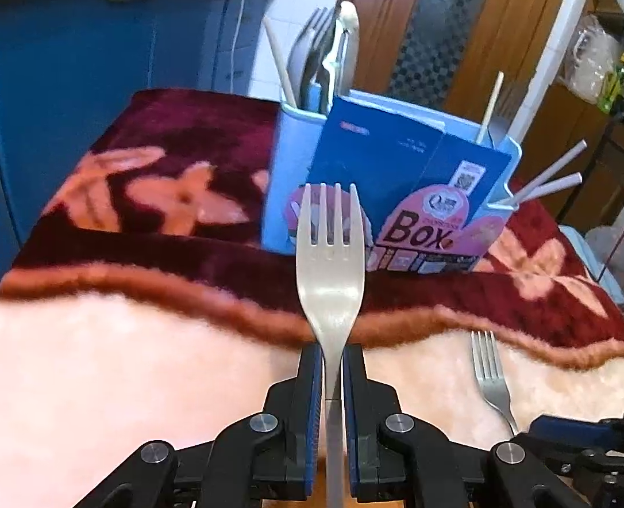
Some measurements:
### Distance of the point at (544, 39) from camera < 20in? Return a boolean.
false

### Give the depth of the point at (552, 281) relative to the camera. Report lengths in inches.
11.8

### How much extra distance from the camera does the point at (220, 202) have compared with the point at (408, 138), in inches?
3.9

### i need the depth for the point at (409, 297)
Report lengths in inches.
9.3

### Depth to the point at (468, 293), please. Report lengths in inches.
10.1

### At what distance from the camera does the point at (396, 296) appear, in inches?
9.2

